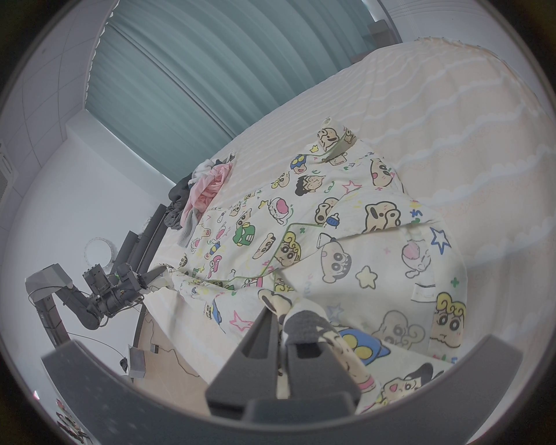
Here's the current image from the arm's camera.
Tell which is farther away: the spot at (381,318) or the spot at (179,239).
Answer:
the spot at (179,239)
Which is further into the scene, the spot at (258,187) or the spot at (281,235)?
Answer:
the spot at (258,187)
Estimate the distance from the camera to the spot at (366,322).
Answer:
around 10.4 cm
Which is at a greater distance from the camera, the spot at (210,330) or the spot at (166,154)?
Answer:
the spot at (166,154)
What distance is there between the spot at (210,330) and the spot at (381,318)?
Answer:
around 26.6 cm
